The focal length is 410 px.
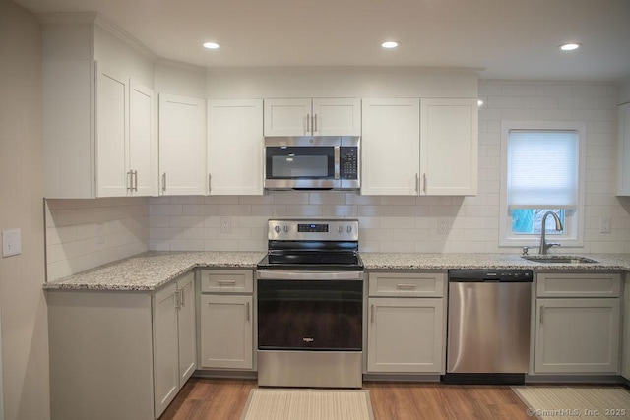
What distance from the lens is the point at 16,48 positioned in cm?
210

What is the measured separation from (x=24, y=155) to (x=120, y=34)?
3.05 feet

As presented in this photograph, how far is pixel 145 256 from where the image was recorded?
328 centimetres

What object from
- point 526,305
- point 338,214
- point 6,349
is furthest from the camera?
point 338,214

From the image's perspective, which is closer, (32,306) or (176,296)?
(32,306)

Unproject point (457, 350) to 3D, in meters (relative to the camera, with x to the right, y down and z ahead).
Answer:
(1.03, 1.02, 2.98)

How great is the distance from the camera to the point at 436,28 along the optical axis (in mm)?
2410

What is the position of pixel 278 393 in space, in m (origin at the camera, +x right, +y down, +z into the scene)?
(-0.26, 1.29, 2.87)

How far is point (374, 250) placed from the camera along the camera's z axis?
3.54 m

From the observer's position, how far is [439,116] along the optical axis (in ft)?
10.5

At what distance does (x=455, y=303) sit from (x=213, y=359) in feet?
5.94

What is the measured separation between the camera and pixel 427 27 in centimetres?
240

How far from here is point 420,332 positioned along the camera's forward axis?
9.78ft

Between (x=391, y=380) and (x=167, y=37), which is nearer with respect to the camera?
(x=167, y=37)

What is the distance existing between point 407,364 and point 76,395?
213cm

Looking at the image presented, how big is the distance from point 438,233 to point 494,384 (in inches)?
48.2

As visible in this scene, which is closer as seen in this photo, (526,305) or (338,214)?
(526,305)

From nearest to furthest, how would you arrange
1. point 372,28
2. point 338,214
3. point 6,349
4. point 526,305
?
1. point 6,349
2. point 372,28
3. point 526,305
4. point 338,214

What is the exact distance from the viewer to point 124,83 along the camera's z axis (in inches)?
102

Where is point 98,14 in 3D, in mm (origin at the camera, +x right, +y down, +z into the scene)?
(-1189, -1078, 2260)

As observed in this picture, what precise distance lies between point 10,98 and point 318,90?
1971 millimetres

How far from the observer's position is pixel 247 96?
323 centimetres

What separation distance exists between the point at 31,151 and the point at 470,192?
2936mm
